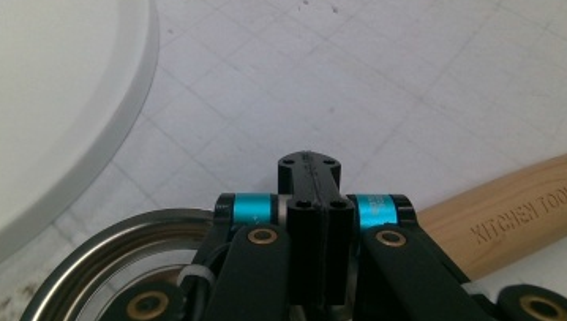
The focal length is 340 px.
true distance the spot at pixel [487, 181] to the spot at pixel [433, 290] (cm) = 9
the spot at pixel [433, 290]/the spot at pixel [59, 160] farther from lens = spot at pixel [59, 160]
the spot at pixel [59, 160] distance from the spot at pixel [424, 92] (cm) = 13
